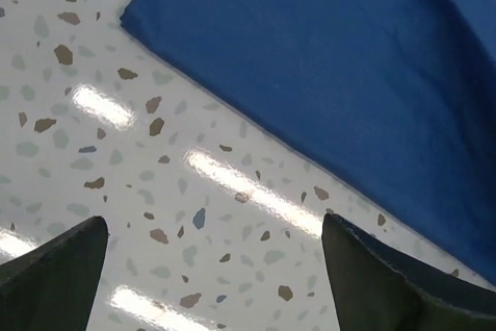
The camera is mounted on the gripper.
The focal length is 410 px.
### How far are the gripper fingertips from the cloth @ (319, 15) in cm?
38.6 centimeters

